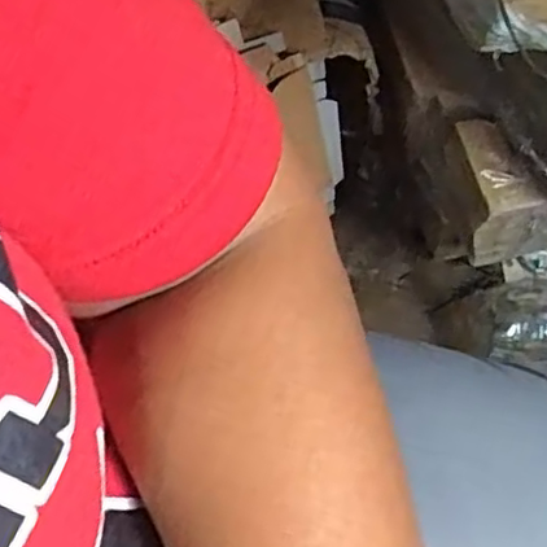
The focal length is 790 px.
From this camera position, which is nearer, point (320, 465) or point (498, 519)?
point (320, 465)

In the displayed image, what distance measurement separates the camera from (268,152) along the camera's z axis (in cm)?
22.2

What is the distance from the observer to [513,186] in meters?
0.593

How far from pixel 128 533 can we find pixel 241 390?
56 mm

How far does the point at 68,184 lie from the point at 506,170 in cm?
46.9

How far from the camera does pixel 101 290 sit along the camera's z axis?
0.220 meters

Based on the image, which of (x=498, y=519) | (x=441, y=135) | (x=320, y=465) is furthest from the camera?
(x=441, y=135)

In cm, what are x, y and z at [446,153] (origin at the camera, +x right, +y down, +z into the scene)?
(14.5, -10.1, 65.0)

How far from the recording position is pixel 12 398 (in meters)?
0.141

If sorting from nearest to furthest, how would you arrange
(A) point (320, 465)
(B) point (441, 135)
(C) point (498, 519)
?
(A) point (320, 465)
(C) point (498, 519)
(B) point (441, 135)

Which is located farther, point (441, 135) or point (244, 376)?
point (441, 135)

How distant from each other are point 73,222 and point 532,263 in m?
0.658

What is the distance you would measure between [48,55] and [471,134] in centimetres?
49.2

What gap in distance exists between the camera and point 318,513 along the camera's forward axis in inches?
8.20

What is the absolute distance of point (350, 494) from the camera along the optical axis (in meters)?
0.213

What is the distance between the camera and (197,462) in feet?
0.693

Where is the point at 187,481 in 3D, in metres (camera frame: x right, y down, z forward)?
(-0.022, 0.054, 0.214)

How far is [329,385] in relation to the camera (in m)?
0.216

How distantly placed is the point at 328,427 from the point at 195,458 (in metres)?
0.036

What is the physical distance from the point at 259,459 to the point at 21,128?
100 mm

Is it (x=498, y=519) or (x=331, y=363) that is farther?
(x=498, y=519)

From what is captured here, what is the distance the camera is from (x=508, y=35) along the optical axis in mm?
386

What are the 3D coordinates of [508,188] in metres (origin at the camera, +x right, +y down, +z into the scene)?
(0.180, -0.065, 0.594)
